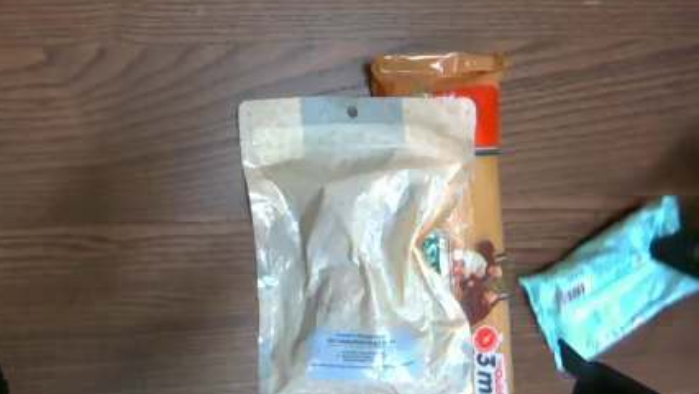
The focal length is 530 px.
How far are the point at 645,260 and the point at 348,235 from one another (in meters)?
0.242

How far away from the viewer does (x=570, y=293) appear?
43.0cm

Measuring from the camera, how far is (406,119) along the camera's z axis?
1.240 feet

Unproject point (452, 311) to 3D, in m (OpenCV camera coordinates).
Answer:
(0.068, 0.077, 0.370)

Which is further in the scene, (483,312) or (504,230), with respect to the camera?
(504,230)

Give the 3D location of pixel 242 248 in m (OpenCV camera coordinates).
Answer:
(-0.078, 0.037, 0.377)

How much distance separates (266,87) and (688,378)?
1.360 ft

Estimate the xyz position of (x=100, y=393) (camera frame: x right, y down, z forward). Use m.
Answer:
(-0.176, 0.139, 0.355)

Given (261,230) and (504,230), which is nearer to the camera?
(261,230)

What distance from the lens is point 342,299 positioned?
14.07 inches

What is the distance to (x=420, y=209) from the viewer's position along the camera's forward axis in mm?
353

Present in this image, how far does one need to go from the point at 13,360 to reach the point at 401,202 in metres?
0.287

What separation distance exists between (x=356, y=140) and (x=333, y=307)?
11.7 centimetres

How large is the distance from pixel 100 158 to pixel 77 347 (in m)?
0.134

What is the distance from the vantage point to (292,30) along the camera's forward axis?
1.260 feet

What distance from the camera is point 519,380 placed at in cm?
43.4

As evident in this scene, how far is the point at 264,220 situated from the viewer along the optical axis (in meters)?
0.379

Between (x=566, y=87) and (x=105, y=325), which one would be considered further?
(x=566, y=87)

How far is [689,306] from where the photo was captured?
46.8cm

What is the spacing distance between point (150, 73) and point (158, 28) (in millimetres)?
32

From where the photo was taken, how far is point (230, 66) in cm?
37.3
